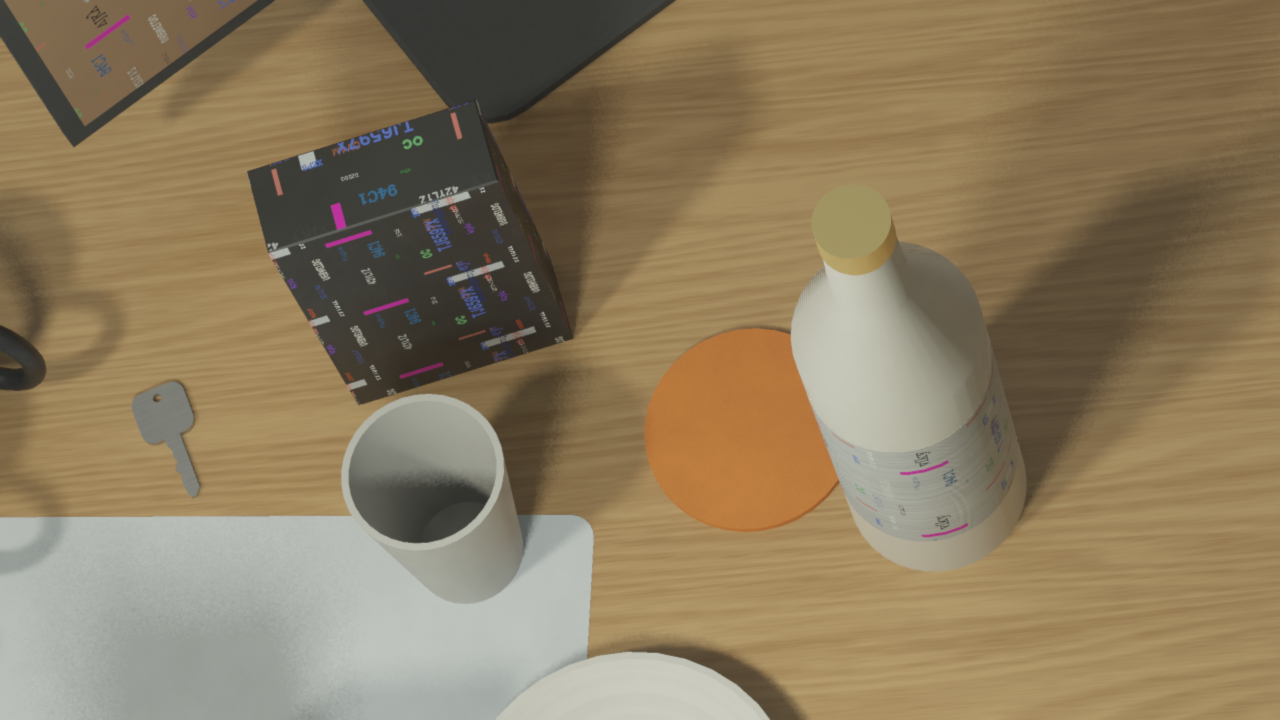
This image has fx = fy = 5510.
[INFO] lens-to-bottle seen at [906, 390] distance (m): 2.14
[INFO] the key seen at [168, 426] depth value (m): 2.40
[INFO] distance from the cup seen at [436, 495] to the key seen at [168, 426] (m): 0.13
[INFO] the coaster seen at [738, 434] z-depth (m): 2.36
[INFO] viewer distance to the cup seen at [436, 495] (m): 2.35
